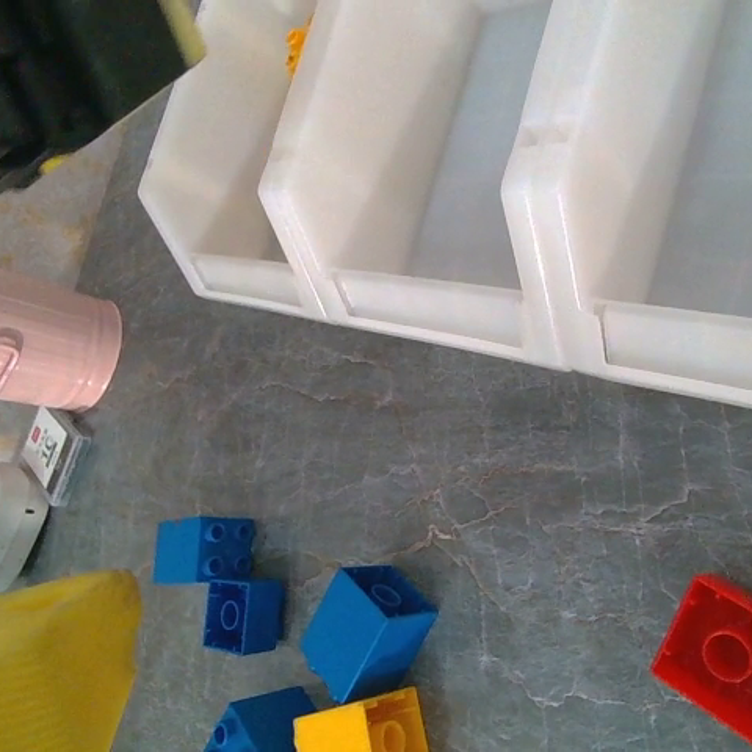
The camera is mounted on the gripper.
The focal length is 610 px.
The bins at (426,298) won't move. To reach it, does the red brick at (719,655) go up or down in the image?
Up.

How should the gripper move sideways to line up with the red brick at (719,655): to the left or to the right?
Right.

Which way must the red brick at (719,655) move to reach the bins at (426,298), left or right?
Left.

